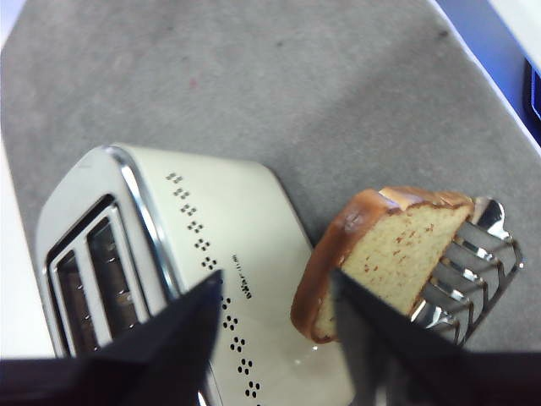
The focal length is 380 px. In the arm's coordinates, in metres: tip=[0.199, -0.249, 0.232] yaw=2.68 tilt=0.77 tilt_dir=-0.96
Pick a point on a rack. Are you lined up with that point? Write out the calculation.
Rack: at (478, 271)
Where the gripper would land if lowered straight down: (469, 237)
Gap right in the picture ≈ 0.006 m
Gap up in the picture ≈ -0.025 m
Picture right, in the arm's axes = (cos(yaw), sin(yaw)) = (cos(2.68), sin(2.68)) = (-0.895, 0.445)
Picture up, in the arm's axes = (-sin(yaw), cos(yaw)) = (-0.445, -0.895)
Move = gap right × picture right + gap up × picture up = 0.006 × (-0.895, 0.445) + (-0.025) × (-0.445, -0.895) = (0.006, 0.025) m
New position = tip + move = (0.199, -0.249) + (0.006, 0.025) = (0.205, -0.224) m
Length of the move = √(0.006² + 0.025²) = 0.026 m
Lined up (within 0.02 m)? 0.026 ≥ 0.02, so no
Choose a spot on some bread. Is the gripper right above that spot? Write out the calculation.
Bread: at (385, 255)
Where the gripper would land if lowered straight down: (469, 237)
Gap right in the picture ≈ -0.021 m
Gap up in the picture ≈ -0.004 m
Picture right, in the arm's axes = (cos(yaw), sin(yaw)) = (cos(2.68), sin(2.68)) = (-0.895, 0.445)
Picture up, in the arm's axes = (-sin(yaw), cos(yaw)) = (-0.445, -0.895)
Move = gap right × picture right + gap up × picture up = -0.021 × (-0.895, 0.445) + (-0.004) × (-0.445, -0.895) = (0.021, -0.006) m
New position = tip + move = (0.199, -0.249) + (0.021, -0.006) = (0.220, -0.255) m
Length of the move = √(0.021² + (-0.006)²) = 0.022 m
Lined up (within 0.02 m)? 0.022 ≥ 0.02, so no
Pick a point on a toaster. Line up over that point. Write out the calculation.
Toaster: at (229, 255)
Where the gripper would land if lowered straight down: (469, 237)
Gap right in the picture ≈ -0.121 m
Gap up in the picture ≈ -0.009 m
Picture right, in the arm's axes = (cos(yaw), sin(yaw)) = (cos(2.68), sin(2.68)) = (-0.895, 0.445)
Picture up, in the arm's axes = (-sin(yaw), cos(yaw)) = (-0.445, -0.895)
Move = gap right × picture right + gap up × picture up = -0.121 × (-0.895, 0.445) + (-0.009) × (-0.445, -0.895) = (0.112, -0.046) m
New position = tip + move = (0.199, -0.249) + (0.112, -0.046) = (0.311, -0.295) m
Length of the move = √(0.112² + (-0.046)²) = 0.121 m
Lined up already (within 0.02 m)? 0.121 ≥ 0.02, so no
